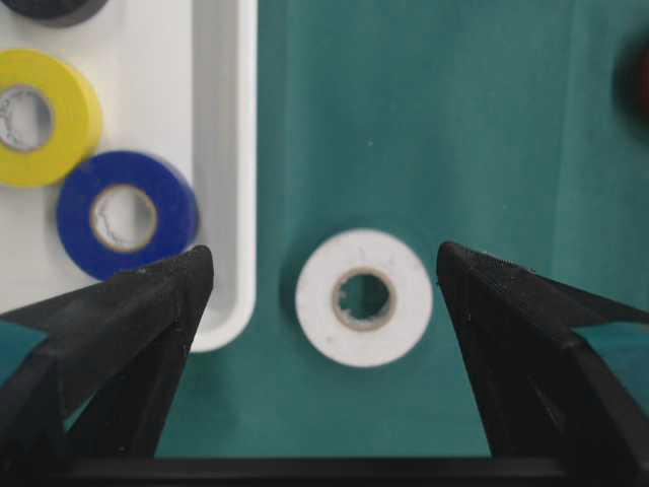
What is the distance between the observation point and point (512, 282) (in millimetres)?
126

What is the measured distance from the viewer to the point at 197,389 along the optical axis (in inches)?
15.08

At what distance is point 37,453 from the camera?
8.9 centimetres

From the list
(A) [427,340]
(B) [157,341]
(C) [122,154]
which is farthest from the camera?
(A) [427,340]

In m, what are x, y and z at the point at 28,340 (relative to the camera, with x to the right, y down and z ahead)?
(-0.044, 0.016, 0.099)

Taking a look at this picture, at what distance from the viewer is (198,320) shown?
0.160 metres

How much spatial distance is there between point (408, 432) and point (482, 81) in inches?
8.21

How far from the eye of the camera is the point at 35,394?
90 mm

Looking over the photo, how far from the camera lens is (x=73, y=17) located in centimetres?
35.1

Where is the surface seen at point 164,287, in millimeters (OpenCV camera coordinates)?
(-31, 10, 133)

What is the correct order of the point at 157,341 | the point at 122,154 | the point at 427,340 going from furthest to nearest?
the point at 427,340 → the point at 122,154 → the point at 157,341

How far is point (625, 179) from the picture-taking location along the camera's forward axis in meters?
0.365

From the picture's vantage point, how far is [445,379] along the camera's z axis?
1.249 feet

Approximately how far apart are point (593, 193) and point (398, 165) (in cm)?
11.3

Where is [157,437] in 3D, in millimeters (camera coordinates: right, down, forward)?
(-33, 42, 135)

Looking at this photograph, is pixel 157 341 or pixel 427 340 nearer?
pixel 157 341

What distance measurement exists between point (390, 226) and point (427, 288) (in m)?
0.042

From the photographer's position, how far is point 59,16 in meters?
0.345

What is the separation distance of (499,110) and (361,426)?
0.658 ft

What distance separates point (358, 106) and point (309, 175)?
0.047m

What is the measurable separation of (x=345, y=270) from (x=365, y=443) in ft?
0.361

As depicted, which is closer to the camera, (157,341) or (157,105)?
(157,341)
